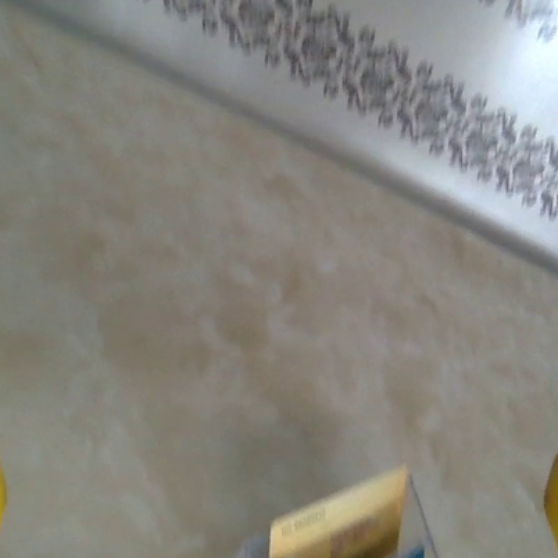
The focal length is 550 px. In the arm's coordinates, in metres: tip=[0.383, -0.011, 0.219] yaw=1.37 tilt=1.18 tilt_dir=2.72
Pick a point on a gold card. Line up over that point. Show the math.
Gold card: at (342, 543)
Where the gripper would land: below the image
Offset right in the image ≈ 0.120 m
Offset up in the image ≈ 0.029 m
Image right, in the arm's axes = (cos(yaw), sin(yaw)) = (cos(1.37), sin(1.37)) = (0.199, 0.980)
Image up, in the arm's axes = (-sin(yaw), cos(yaw)) = (-0.980, 0.199)
Move = offset right × image right + offset up × image up = 0.120 × (0.199, 0.980) + 0.029 × (-0.980, 0.199) = (-0.005, 0.123) m
New position = tip + move = (0.383, -0.011) + (-0.005, 0.123) = (0.378, 0.112) m
Length of the move = √((-0.005)² + 0.123²) = 0.123 m
Lined up before the move (within 0.02 m)? 0.123 ≥ 0.02, so no
